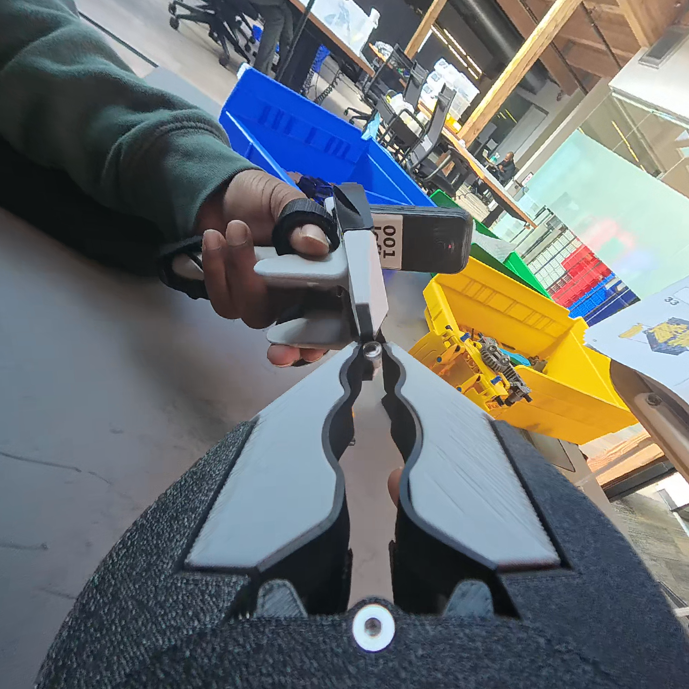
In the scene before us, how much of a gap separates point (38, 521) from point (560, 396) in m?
0.464

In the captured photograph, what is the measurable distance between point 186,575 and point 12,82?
0.339 metres

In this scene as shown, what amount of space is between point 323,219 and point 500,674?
0.195 meters

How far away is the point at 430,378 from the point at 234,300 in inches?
6.32

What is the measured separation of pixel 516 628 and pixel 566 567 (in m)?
0.018

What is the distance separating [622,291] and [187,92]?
5037 mm

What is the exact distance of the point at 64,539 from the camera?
0.554ft

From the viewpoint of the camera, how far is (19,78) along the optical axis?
0.272 meters

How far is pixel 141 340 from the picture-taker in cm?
26.5

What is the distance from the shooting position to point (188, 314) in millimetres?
309

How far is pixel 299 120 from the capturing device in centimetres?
58.7

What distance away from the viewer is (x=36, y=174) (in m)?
0.296

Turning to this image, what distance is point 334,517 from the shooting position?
6.8 centimetres

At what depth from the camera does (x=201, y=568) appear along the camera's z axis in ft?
0.202

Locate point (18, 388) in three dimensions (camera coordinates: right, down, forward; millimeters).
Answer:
(-162, 24, 205)

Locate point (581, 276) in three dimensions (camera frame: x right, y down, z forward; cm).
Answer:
(308.4, -84.8, 471.6)

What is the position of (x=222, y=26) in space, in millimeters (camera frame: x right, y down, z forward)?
(-993, -2655, 3632)

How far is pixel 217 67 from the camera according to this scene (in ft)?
10.998
